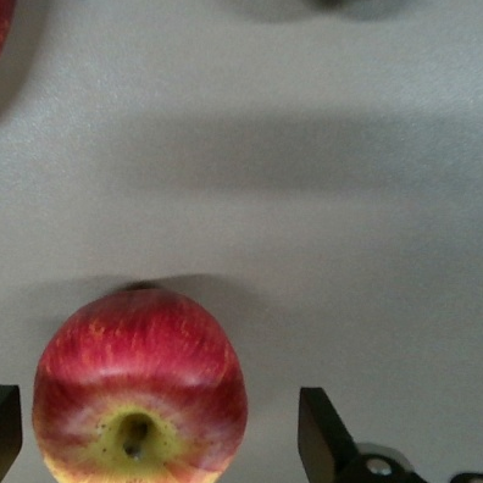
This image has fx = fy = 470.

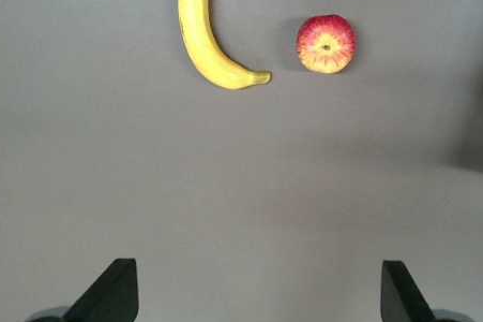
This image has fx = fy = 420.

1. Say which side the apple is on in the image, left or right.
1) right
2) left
1) right
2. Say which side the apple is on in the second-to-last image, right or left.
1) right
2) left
2) left
